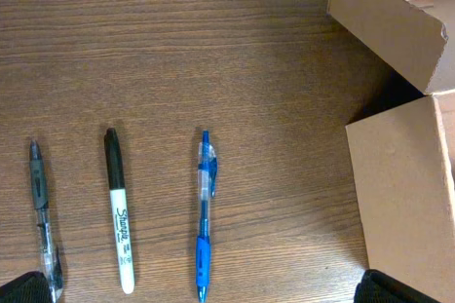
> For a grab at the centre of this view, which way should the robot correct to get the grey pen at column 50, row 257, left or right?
left
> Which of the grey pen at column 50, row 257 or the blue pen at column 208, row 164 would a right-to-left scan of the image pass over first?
the blue pen
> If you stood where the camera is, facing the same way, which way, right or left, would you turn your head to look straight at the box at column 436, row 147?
right
